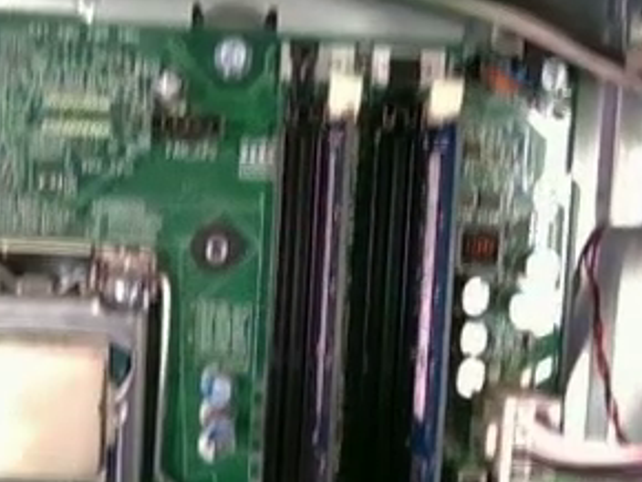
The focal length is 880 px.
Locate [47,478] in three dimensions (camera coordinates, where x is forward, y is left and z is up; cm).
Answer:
(19.5, 6.2, -5.4)

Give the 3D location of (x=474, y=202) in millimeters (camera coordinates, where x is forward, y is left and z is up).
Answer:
(202, -35, 9)

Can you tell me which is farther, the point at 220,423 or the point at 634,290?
the point at 634,290

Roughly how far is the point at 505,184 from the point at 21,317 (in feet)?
0.372

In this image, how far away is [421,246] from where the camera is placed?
189mm

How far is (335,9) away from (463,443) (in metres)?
0.104

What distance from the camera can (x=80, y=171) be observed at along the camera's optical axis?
0.195m

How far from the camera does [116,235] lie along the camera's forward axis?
0.197 m

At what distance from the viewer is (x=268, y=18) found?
0.671ft

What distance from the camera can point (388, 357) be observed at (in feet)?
0.647

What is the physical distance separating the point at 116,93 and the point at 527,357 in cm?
11.0

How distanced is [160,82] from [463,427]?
10.3 centimetres

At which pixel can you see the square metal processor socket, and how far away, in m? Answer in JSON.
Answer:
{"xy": [40, 412], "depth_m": 0.193}

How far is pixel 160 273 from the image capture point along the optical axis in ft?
0.649

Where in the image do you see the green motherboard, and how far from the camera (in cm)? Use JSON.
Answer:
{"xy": [96, 122], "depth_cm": 19.5}

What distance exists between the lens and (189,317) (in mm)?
200

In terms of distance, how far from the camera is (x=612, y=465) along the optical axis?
0.560 feet
